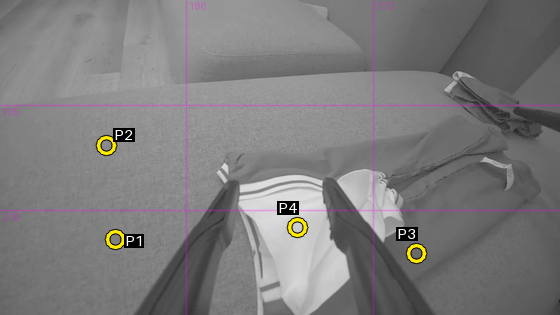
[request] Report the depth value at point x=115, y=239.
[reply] Its depth is about 17.3 centimeters.
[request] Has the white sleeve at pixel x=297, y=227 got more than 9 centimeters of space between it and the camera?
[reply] Yes
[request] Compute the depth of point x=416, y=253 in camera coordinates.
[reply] Around 19.9 centimeters.
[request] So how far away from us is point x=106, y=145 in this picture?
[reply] It's roughly 23.6 centimeters from the lens.
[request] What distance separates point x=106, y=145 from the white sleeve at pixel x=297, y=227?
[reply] That's roughly 23.2 centimeters.
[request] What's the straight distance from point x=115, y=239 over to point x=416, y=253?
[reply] About 26.9 centimeters, straight-line.
